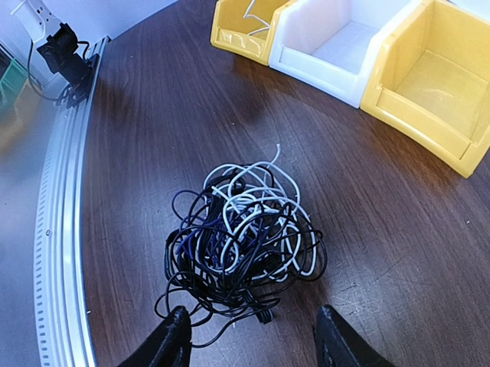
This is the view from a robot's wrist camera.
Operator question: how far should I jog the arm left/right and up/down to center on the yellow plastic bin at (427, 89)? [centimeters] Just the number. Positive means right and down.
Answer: 20.0, -8.9
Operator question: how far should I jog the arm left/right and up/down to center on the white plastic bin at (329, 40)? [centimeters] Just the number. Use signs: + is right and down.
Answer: 10.8, -14.1
